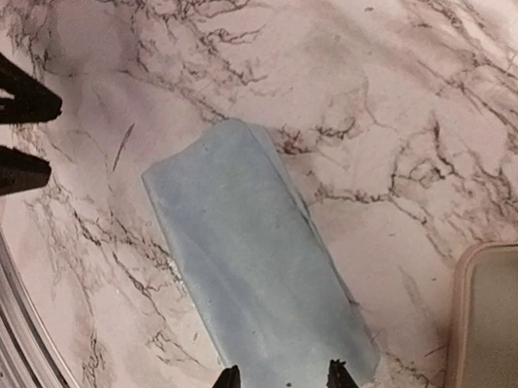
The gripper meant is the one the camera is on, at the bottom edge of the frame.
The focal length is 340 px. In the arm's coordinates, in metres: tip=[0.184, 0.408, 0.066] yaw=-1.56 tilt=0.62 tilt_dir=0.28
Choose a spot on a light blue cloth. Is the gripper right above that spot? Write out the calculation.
Light blue cloth: at (271, 297)
Where the gripper would land: (304, 342)
Gap right in the picture ~ -0.015 m
Gap up in the picture ~ 0.021 m
Picture right, in the arm's axes = (cos(yaw), sin(yaw)) = (cos(-1.56), sin(-1.56)) = (0.011, -1.000)
Picture up, in the arm's axes = (-sin(yaw), cos(yaw)) = (1.000, 0.011)
Move = gap right * picture right + gap up * picture up = -0.015 * (0.011, -1.000) + 0.021 * (1.000, 0.011) = (0.021, 0.015) m
Target = tip + move = (0.184, 0.408) + (0.021, 0.015) = (0.205, 0.423) m
Distance to move = sqrt(0.021**2 + 0.015**2) = 0.026 m
Lined up (within 0.02 m)? 0.026 >= 0.02, so no
